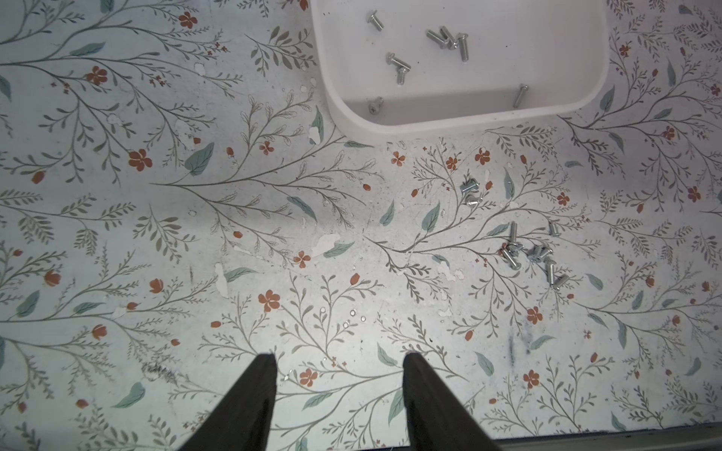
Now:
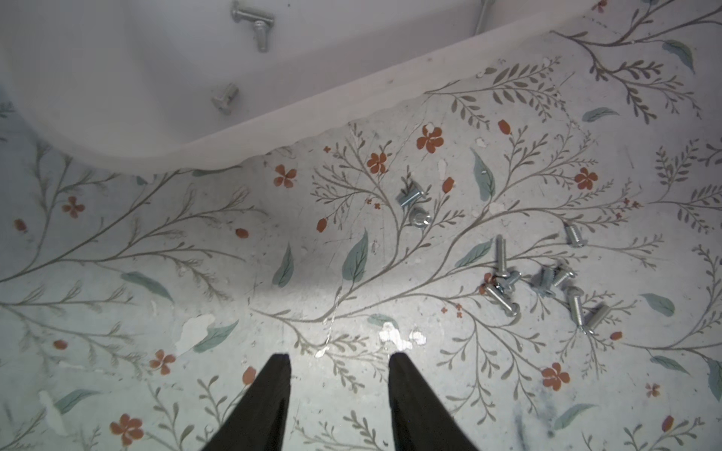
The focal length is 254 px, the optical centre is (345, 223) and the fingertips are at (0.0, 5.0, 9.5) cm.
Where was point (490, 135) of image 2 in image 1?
[515, 162]
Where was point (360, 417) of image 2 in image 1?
[418, 319]
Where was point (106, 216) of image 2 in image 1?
[285, 158]
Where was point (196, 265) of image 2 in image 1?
[335, 201]
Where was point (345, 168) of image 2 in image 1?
[433, 162]
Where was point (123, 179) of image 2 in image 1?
[301, 138]
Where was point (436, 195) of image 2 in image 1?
[481, 189]
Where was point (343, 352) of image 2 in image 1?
[414, 275]
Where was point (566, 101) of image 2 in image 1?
[557, 153]
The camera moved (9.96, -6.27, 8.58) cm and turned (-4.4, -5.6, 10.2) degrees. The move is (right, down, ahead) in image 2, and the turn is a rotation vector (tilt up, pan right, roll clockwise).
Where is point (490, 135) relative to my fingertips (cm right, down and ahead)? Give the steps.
Match in image 1: (515, 162)
Lens distortion: small
Without the rotation = (515, 162) rotated by (4.4, 5.6, -10.2) degrees = (542, 101)
Shift in x = 542 - 490 = 52 px
Pixels from centre = 542 - 345 = 197 px
Depth = (focal length · move right - pixels from centre · move ahead) / shift = (254 · 9.96 - 197 · 8.58) / 52 = (2529.84 - 1690.26) / 52 = 839.58 / 52 = 16.1 cm
Right of the camera ≈ 9.2 cm
Down from the camera ≈ -5.3 cm
Offset = (right, down, depth) - fingertips = (9.2, -5.3, 16.1) - (0.0, 5.0, 9.5) = (9.2, -10.3, 6.6) cm
If I closed now, would that point be between the fingertips? no
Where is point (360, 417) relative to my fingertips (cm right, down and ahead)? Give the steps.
Match in image 1: (418, 319)
Lens distortion: small
Without the rotation = (418, 319) rotated by (4.4, 5.6, -10.2) degrees = (458, 284)
Shift in y = 284 - 417 = -133 px
Pixels from centre = 284 - 223 = 61 px
Depth = (focal length · move down - pixels from centre · move ahead) / shift = (254 · (-6.27) - 61 · 8.58) / (-133) = (-1592.58 - 523.38) / (-133) = -2115.96 / (-133) = 15.9 cm
Right of the camera ≈ 1.0 cm
Down from the camera ≈ 11.4 cm
Offset = (right, down, depth) - fingertips = (1.0, 11.4, 15.9) - (0.0, 5.0, 9.5) = (1.0, 6.4, 6.4) cm
If I closed now, would that point be between the fingertips? no
